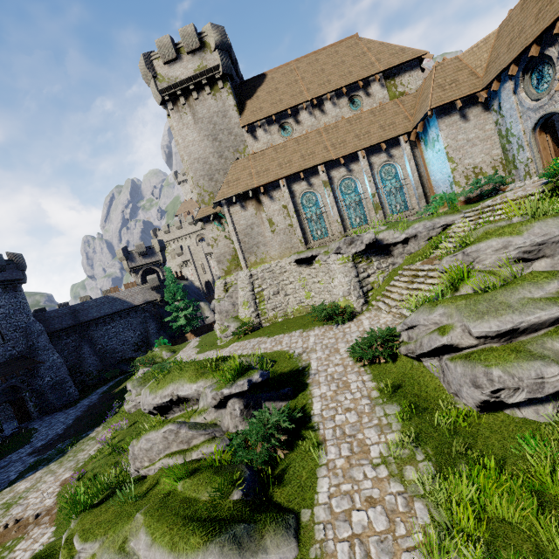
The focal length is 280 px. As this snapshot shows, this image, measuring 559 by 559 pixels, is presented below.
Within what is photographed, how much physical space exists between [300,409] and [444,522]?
4651mm

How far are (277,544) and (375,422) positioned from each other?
3547mm

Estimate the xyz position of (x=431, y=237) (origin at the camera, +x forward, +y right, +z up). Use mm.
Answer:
(15844, 8590, 2401)

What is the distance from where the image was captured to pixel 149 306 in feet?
133

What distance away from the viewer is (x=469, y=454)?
5805 mm

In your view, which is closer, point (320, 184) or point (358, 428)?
point (358, 428)

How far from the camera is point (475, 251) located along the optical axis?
27.3ft

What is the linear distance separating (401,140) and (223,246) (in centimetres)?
1628

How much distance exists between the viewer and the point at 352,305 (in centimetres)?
1545

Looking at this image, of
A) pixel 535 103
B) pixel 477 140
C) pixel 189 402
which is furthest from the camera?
pixel 477 140

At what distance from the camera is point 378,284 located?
16.1 metres

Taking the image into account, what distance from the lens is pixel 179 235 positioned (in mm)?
62438

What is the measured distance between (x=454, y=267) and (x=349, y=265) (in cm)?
765

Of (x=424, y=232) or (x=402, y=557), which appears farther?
(x=424, y=232)

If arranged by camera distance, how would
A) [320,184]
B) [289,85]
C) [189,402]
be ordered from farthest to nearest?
[289,85] > [320,184] > [189,402]

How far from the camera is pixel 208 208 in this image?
25016 mm

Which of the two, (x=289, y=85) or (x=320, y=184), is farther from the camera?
(x=289, y=85)

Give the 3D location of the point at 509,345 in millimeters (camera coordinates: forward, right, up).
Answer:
(6340, 5220, -1496)

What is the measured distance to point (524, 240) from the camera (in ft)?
24.6

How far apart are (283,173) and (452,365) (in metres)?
17.6

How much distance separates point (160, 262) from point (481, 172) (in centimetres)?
4238

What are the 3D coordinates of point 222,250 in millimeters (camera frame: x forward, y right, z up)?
(25328, -5184, 2652)

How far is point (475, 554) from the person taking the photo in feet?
12.9
